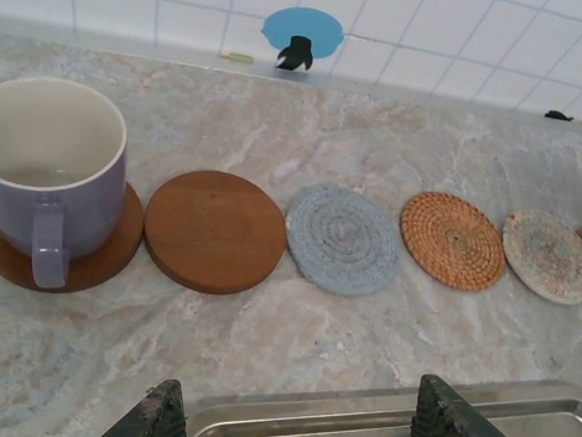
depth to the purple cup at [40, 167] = 13.4 inches
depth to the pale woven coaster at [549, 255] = 18.6 inches
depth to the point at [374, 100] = 21.6 inches
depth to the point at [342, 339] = 14.3 inches
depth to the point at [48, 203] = 10.2 inches
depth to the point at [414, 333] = 15.1 inches
